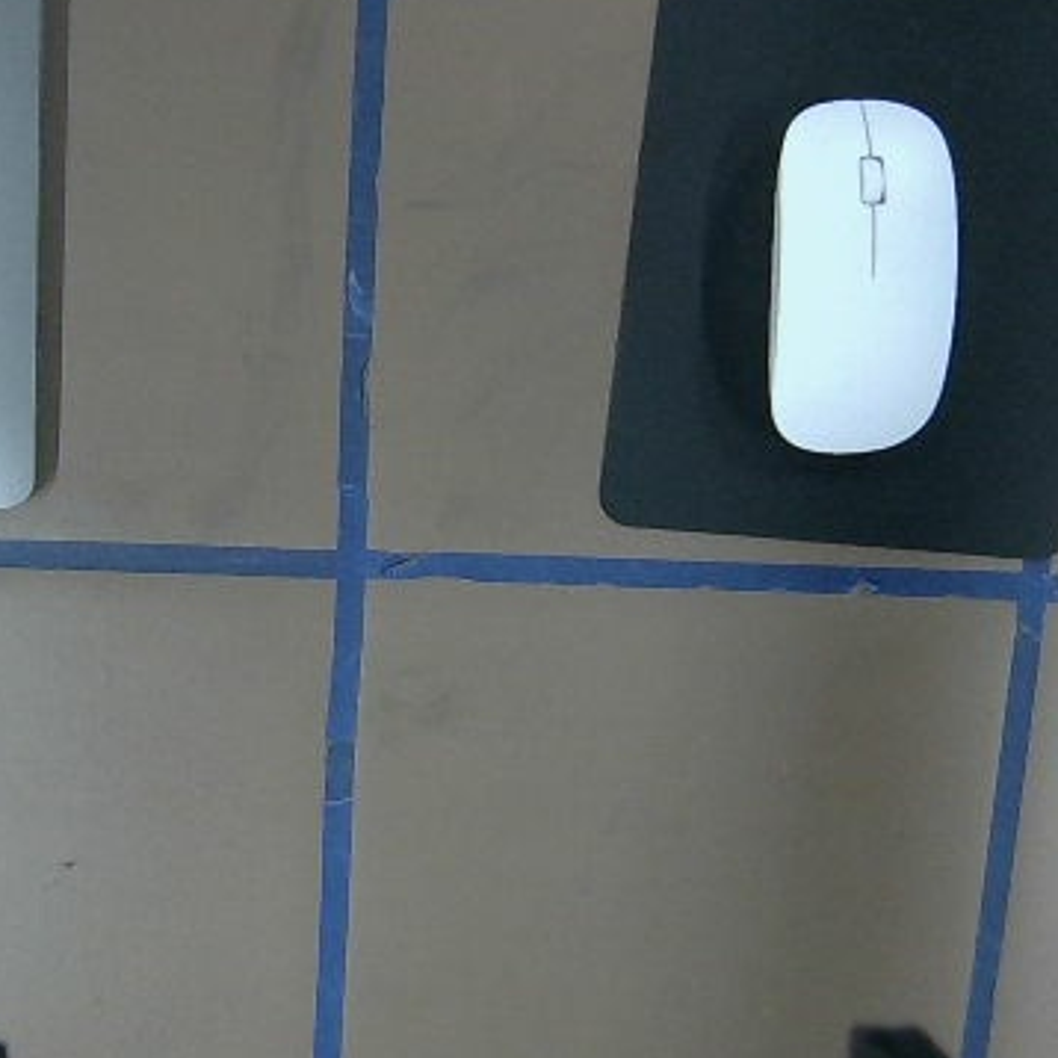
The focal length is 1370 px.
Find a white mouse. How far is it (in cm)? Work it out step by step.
Position in the image: (867, 184)
Edge pixels: (857, 451), (872, 100)
Span in the image = √((872 - 857)² + (451 - 100)²) = 351 px
Real span ≈ 11.2 cm
Depth = focal length · real span / span in the image = 1370 · 11.2 / 351 = 43.7 cm
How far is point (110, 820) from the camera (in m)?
0.479
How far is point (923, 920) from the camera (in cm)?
49.5
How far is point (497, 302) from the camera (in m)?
0.454
